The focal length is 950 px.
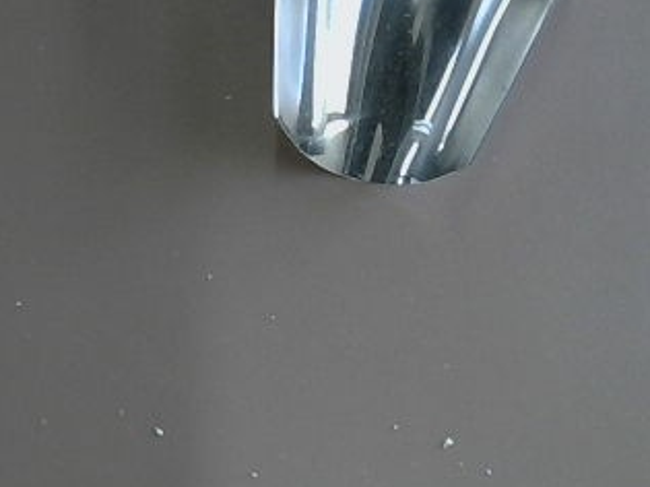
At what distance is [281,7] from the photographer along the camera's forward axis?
0.306m

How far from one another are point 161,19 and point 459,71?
0.346 ft

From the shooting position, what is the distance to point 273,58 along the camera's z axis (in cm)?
33.4

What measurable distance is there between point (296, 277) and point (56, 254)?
3.36 inches

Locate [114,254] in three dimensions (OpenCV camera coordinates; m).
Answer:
(-0.074, 0.004, 0.334)

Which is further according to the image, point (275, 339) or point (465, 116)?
point (275, 339)

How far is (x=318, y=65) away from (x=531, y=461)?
6.07 inches

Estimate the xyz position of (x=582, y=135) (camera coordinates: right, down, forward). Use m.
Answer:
(0.088, -0.037, 0.335)

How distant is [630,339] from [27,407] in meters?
0.212

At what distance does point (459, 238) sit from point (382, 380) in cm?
5.6

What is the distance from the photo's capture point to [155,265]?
1.095ft

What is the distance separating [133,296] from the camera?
333 mm

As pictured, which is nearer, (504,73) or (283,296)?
(504,73)

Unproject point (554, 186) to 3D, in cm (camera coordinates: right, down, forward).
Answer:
(7.8, -1.9, 33.5)

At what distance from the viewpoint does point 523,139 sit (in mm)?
335

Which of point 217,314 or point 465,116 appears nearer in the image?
point 465,116

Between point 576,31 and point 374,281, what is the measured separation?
11.0 centimetres

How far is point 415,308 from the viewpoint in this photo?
1.097 feet

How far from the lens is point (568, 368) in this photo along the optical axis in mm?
335

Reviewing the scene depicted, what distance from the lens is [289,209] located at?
334 millimetres

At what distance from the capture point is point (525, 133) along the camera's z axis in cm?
33.5
